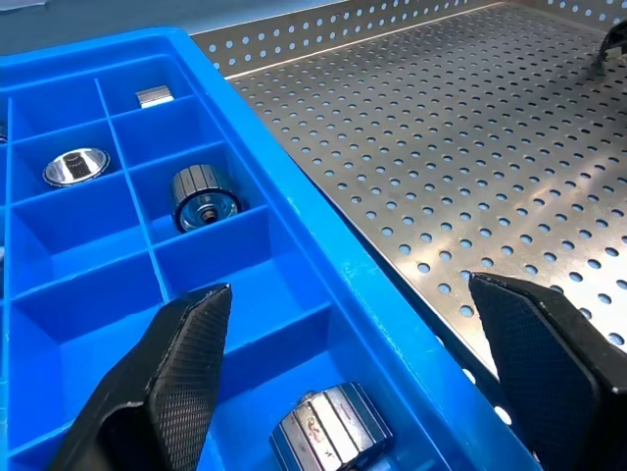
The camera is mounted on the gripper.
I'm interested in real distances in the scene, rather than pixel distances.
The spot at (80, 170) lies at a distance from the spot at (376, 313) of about 17.7 cm.
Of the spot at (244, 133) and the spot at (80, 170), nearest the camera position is the spot at (244, 133).
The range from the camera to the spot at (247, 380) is 13.9 cm.
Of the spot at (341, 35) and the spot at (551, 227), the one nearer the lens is the spot at (551, 227).
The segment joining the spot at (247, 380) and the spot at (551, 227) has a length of 19.5 cm.
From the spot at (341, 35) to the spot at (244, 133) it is 28.7 cm.
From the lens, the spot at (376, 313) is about 10.9 cm away.
